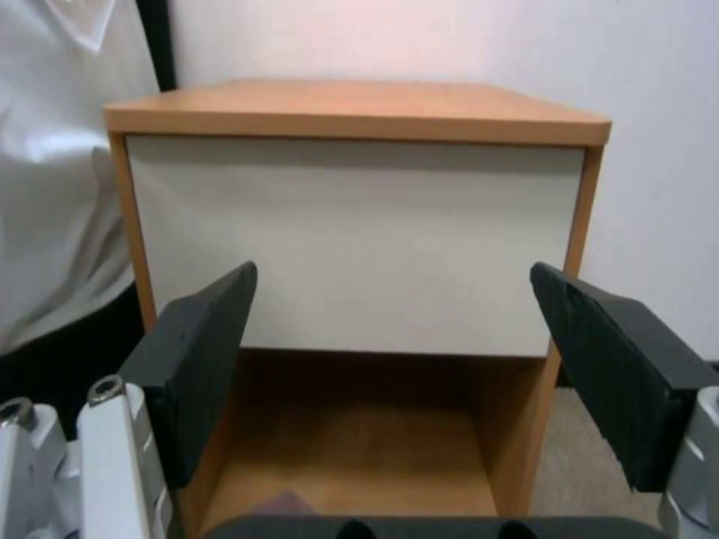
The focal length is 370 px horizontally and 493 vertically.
Point [586, 374] is how far from the camera in cm?
=> 10.1 cm
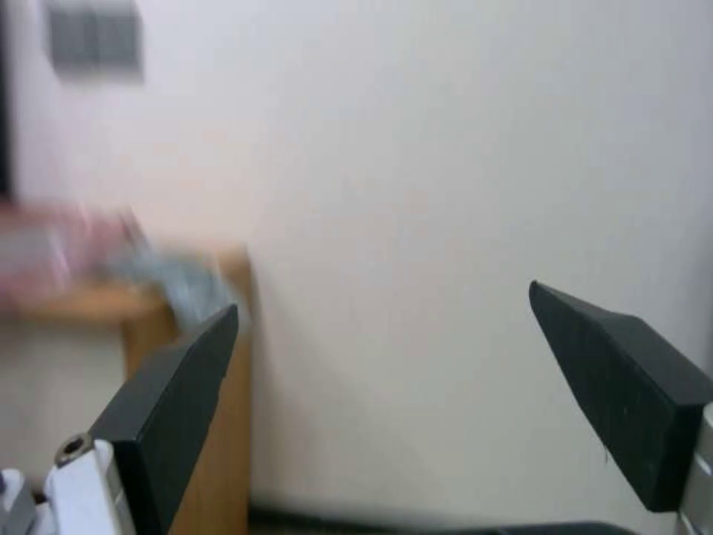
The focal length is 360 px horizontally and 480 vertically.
Point [108, 332] is how far from the camera in cm?
=> 37.3 cm
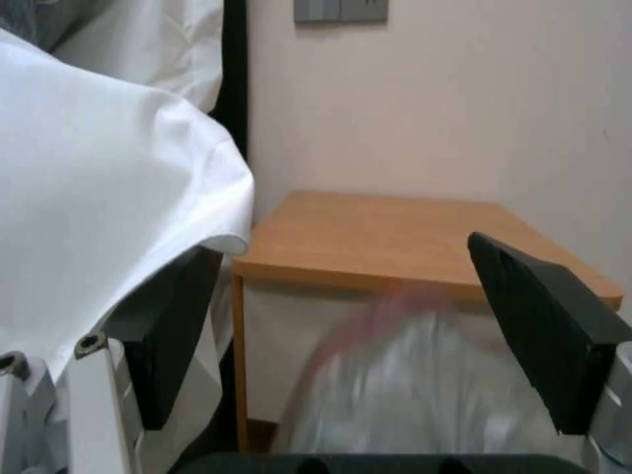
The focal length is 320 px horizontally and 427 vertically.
Point [332, 295] is how far from the camera in cm?
=> 34.3 cm
